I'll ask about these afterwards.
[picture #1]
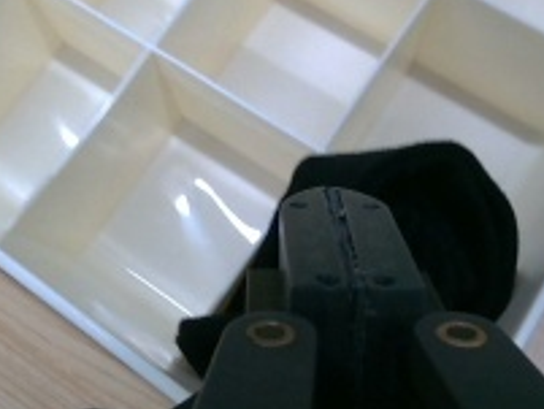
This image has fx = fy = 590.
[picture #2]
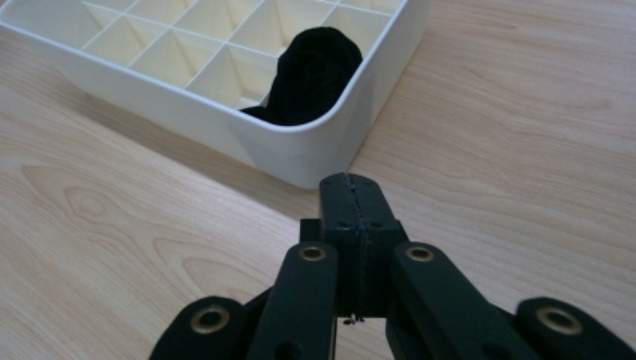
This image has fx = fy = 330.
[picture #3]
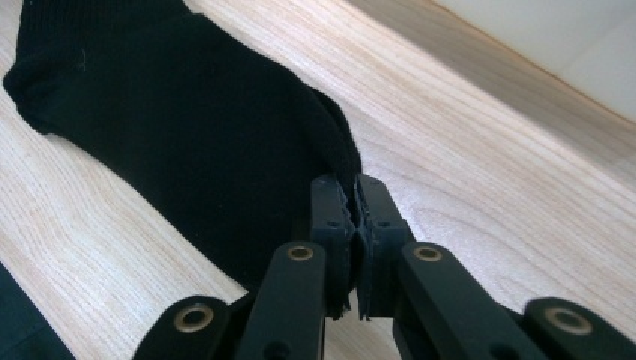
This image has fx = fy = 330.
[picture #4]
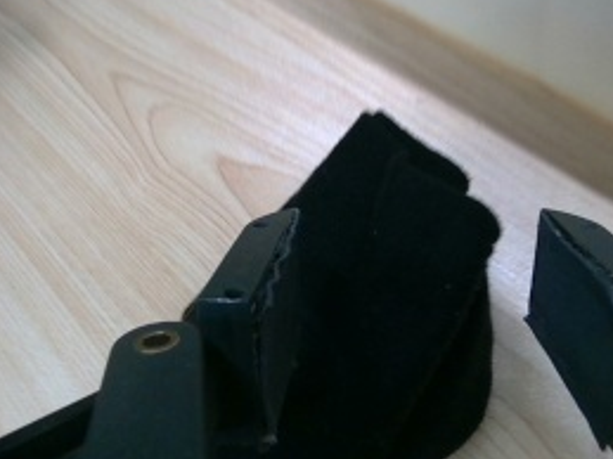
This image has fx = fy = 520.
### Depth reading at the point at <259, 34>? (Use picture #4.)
I'd estimate 21.0 cm.

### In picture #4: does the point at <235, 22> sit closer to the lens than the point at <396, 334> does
No

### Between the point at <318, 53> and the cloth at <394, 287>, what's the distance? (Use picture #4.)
Approximately 10.3 cm.

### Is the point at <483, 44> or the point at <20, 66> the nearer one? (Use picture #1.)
The point at <483, 44>, I think.

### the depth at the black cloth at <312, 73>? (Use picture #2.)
It's 18.4 cm away.

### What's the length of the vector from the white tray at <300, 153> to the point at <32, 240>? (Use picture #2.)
About 21.4 cm, straight-line.

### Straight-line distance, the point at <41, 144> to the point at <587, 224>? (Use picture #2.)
Straight line: 41.0 cm.

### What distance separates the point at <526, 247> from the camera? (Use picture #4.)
Close to 14.8 cm.

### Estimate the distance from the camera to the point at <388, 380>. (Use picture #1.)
That's 8.1 cm.

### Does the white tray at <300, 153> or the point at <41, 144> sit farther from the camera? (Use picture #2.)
I think the point at <41, 144>.

